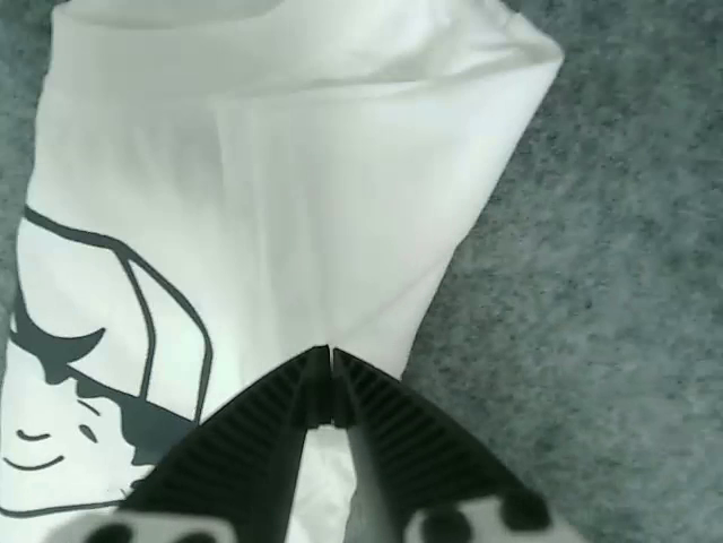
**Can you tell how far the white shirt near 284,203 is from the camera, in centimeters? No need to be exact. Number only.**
16

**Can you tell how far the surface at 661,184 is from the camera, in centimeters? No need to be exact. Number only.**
16

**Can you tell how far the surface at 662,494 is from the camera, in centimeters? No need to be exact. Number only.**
20

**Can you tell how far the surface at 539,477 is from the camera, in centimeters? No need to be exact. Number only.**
20

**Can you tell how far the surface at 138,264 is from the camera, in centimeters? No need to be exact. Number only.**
17

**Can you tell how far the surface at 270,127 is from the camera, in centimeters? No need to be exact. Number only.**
15

